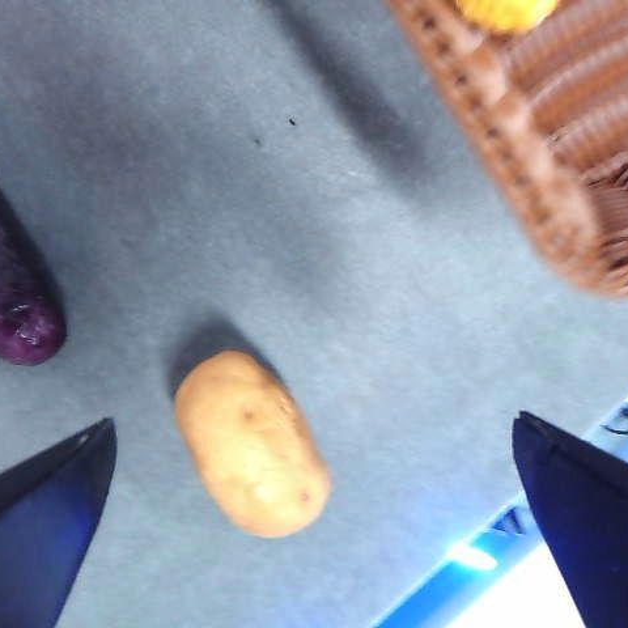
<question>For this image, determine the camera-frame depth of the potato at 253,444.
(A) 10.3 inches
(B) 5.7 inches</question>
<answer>(A)</answer>
